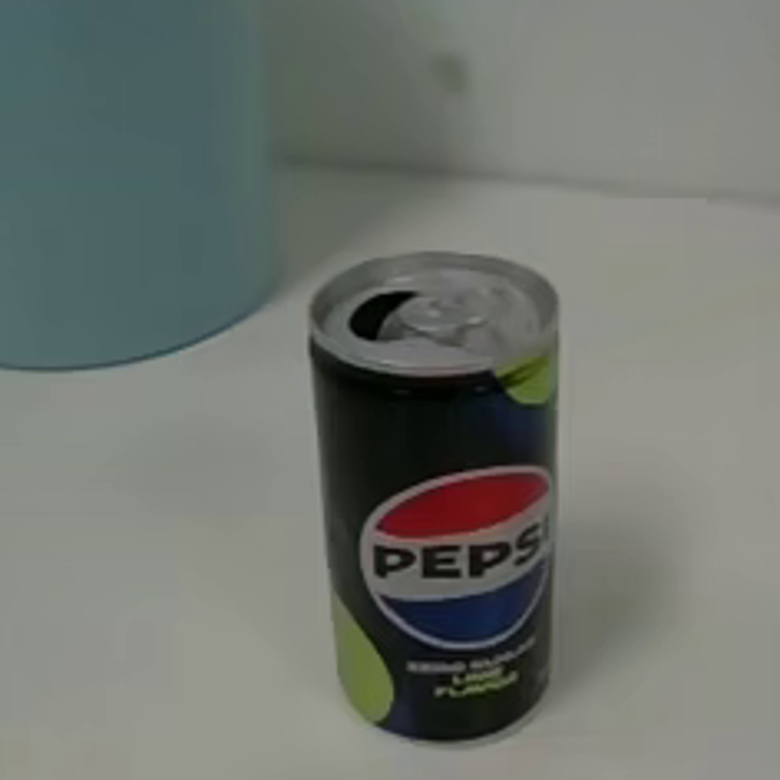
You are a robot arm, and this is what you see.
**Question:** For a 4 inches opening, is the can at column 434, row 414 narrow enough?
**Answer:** yes

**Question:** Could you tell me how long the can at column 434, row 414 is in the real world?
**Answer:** about 4.3 inches

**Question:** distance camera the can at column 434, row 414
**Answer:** about 9.8 inches

